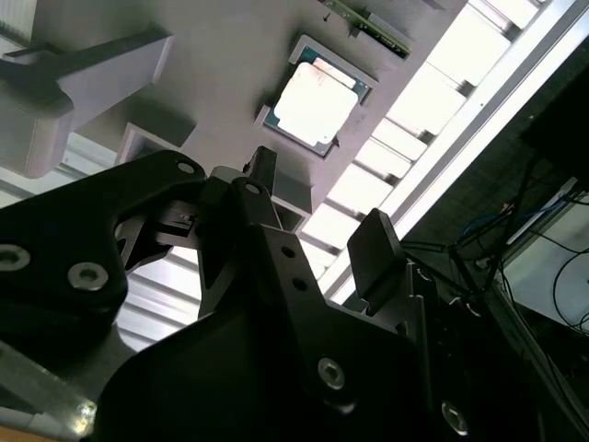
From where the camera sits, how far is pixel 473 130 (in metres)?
0.258

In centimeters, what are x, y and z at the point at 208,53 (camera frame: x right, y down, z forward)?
(-5.3, -10.3, 22.7)

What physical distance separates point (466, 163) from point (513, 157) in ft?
3.519

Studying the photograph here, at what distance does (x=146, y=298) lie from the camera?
1.151ft

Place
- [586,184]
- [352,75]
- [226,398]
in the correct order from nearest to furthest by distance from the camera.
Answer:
1. [226,398]
2. [352,75]
3. [586,184]

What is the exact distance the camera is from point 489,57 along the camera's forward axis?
23.2 cm

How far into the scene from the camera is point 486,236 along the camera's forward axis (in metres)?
1.237

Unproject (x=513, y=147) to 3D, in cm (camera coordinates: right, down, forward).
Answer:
(69.6, -22.3, 114.4)

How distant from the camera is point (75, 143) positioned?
26.6cm

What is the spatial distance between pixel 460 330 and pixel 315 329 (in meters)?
0.054

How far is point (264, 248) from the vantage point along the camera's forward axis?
90 mm

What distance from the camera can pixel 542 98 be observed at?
1059mm

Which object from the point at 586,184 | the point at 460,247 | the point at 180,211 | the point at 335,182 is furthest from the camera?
the point at 460,247

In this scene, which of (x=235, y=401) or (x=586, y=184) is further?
(x=586, y=184)

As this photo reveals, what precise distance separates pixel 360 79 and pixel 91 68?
5.78 inches

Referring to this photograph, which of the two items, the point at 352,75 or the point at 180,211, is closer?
the point at 180,211

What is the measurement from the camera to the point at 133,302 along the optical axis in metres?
0.354

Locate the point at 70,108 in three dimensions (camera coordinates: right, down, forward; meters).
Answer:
(-0.072, -0.036, 0.117)

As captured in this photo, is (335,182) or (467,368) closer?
(467,368)

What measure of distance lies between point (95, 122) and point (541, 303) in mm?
1529

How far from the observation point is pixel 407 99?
24.7 centimetres

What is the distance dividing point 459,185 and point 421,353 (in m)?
1.262

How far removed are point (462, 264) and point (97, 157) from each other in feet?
3.669
